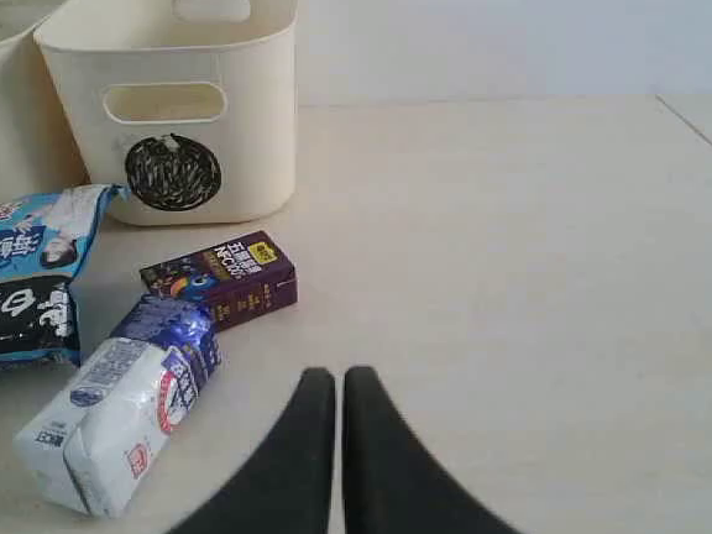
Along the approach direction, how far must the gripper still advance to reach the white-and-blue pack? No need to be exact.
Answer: Approximately 0.25m.
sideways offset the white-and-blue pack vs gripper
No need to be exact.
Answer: 0.20m to the left.
